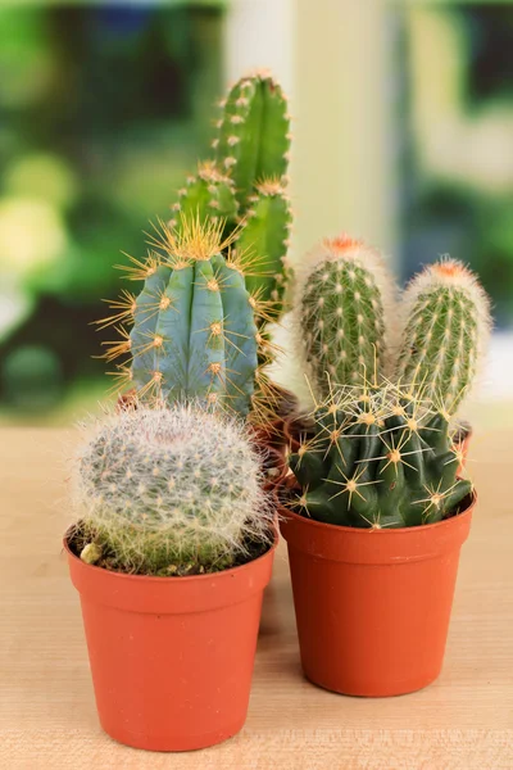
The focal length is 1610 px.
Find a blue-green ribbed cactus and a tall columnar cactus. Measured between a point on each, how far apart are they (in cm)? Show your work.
Blue-green ribbed cactus: at (190, 324), depth ≈ 53.3 cm
Tall columnar cactus: at (249, 185), depth ≈ 62.8 cm
Gap in the image plane ≈ 6.1 cm
Depth gap = 62.8 - 53.3 = 9.5 cm
Distance = sqrt(gap in the image plane^2 + depth gap^2) = sqrt(6.1^2 + 9.5^2) = 11.3 cm
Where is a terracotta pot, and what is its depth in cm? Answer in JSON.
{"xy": [172, 652], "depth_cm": 46.5}
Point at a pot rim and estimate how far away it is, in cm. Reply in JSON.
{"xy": [166, 578], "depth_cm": 45.7}
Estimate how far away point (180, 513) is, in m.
0.449
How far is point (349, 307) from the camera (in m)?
0.577
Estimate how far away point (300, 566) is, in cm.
51.1
